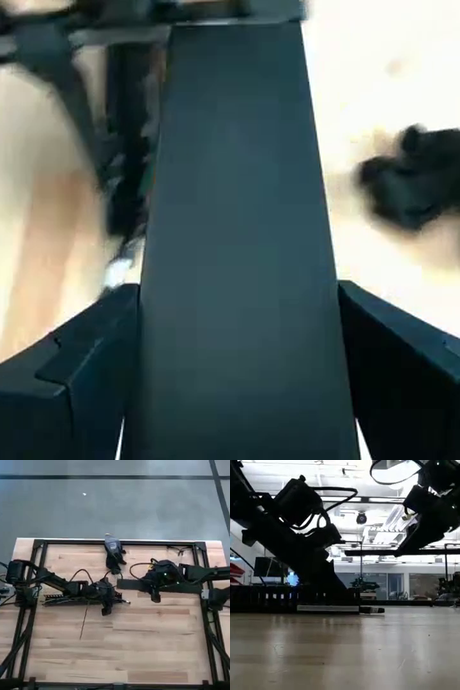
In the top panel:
Query: how much do we shift the wrist sideways to center the fingers on the flat black strip located at 228,179
Report lengths in meters.
Result: Left by 0.003 m.
Query: For the flat black strip located at 228,179, give the up-or-down offset from the gripper's boresight in the wrist image. Report lengths in meters.
Result: Up by 0.031 m.
Query: How far to go forward till I'm level with the flat black strip located at 228,179? Report lengths in meters.
Result: 0.009 m.
